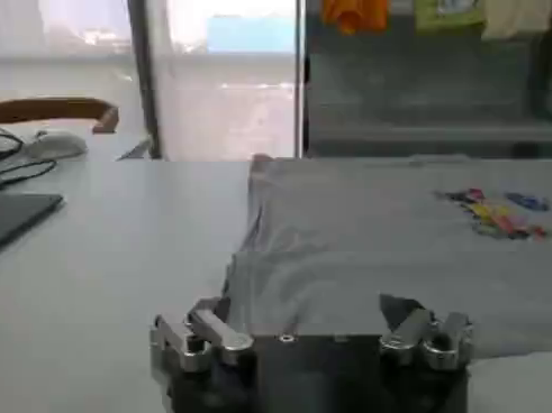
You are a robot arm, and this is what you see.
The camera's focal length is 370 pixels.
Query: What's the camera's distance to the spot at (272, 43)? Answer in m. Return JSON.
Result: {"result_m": 1.59}
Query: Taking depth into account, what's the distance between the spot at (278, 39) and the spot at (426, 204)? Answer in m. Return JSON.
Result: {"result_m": 1.33}
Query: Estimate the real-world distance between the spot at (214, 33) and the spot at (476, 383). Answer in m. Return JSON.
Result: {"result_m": 1.68}
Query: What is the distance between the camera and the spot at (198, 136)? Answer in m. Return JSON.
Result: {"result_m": 1.79}
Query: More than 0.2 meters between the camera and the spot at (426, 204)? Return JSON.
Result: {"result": true}
